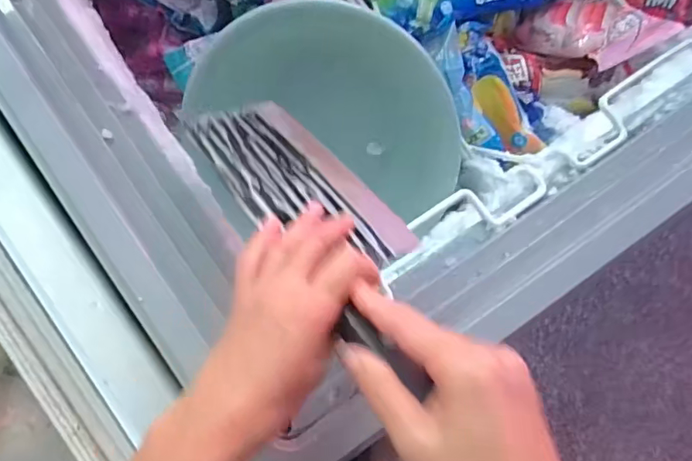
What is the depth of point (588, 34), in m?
0.558
